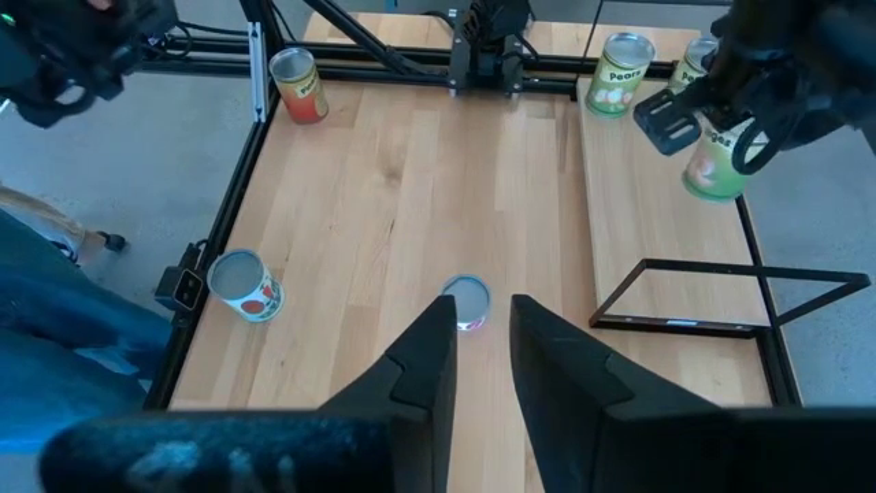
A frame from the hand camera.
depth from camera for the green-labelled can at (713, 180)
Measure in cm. The camera is 55.4 cm from the green-labelled can at (713, 180).
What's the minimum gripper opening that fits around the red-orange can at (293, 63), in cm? Best guess: 6.3 cm.
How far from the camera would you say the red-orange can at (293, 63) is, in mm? Maybe 672 mm.
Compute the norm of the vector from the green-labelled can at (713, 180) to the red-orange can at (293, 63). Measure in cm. 61.3 cm or so.
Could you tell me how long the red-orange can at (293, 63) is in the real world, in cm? Looks like 11.5 cm.
